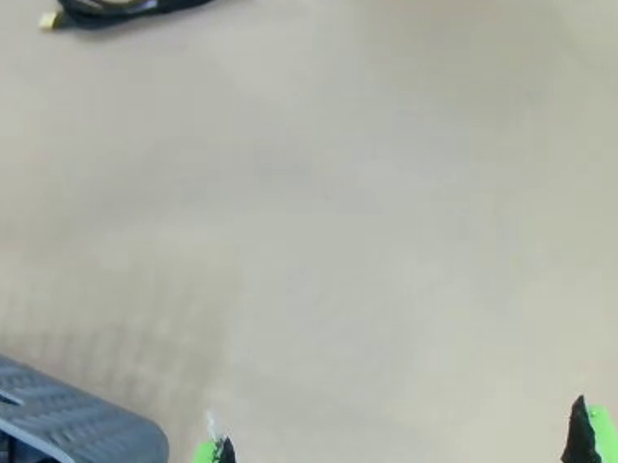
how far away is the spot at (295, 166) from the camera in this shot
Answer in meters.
0.354 meters
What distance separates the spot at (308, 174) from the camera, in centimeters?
35.3 centimeters
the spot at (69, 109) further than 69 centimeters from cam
no
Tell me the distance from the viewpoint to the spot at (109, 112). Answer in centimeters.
37.5 centimeters
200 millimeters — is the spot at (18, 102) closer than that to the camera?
no
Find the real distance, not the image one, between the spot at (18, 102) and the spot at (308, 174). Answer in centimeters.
21.7 centimeters
